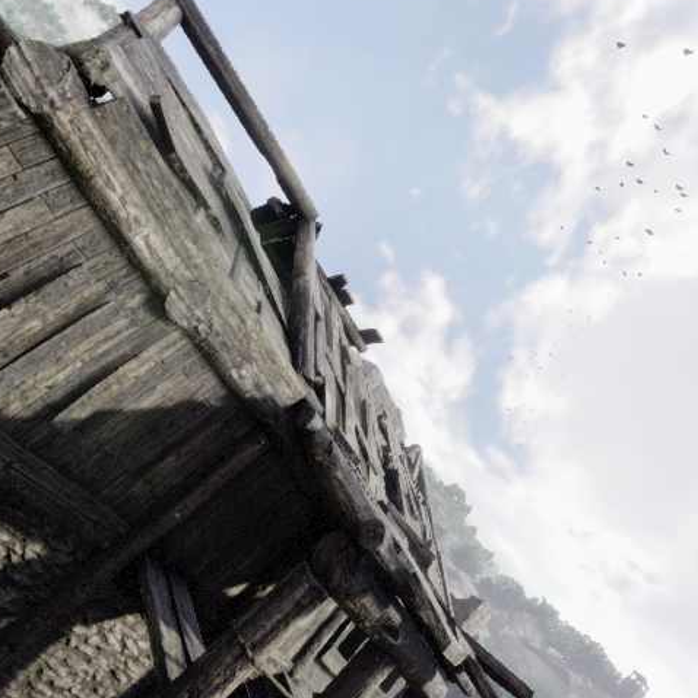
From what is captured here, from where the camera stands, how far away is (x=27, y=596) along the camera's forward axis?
5281 mm

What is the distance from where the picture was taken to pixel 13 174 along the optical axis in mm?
3825

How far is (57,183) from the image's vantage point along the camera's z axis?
405 cm

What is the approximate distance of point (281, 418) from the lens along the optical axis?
651cm

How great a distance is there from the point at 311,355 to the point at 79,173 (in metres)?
4.04

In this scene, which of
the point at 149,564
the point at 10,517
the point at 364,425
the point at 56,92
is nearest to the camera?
the point at 56,92

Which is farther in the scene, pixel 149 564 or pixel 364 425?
pixel 364 425

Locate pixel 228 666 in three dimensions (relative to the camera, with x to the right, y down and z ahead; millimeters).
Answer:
(-1180, 3015, 4509)

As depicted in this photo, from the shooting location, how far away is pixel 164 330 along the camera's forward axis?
17.0 feet

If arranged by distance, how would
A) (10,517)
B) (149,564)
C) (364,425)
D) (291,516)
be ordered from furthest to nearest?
1. (364,425)
2. (291,516)
3. (149,564)
4. (10,517)

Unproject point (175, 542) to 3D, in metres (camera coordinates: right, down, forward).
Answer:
(-2.41, 2.63, 6.32)

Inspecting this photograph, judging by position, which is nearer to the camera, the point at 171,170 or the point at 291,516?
the point at 171,170

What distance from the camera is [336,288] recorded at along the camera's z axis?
41.0 ft

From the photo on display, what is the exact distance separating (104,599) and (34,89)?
5955 mm

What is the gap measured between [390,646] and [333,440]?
2580 mm

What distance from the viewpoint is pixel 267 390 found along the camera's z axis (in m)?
6.25

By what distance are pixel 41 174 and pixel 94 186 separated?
45cm

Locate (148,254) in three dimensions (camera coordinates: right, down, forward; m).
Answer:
(-2.12, -0.99, 4.65)

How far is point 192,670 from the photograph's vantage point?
4.52m

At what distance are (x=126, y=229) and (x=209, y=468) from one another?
10.9ft

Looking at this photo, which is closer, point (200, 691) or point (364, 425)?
point (200, 691)

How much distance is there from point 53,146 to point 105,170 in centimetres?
47

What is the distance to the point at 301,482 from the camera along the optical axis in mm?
7266
